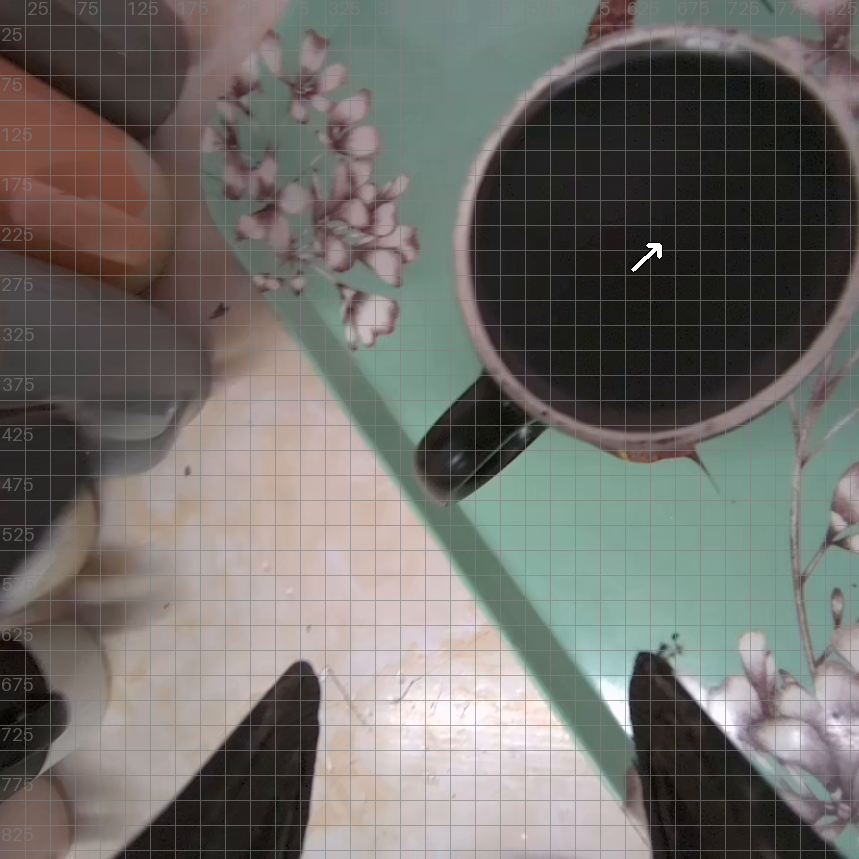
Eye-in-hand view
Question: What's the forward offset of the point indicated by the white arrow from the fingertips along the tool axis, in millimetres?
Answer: 43

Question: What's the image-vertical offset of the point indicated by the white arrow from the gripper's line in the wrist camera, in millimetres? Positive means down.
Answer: -70

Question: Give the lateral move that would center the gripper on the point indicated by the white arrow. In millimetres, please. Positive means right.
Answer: +41

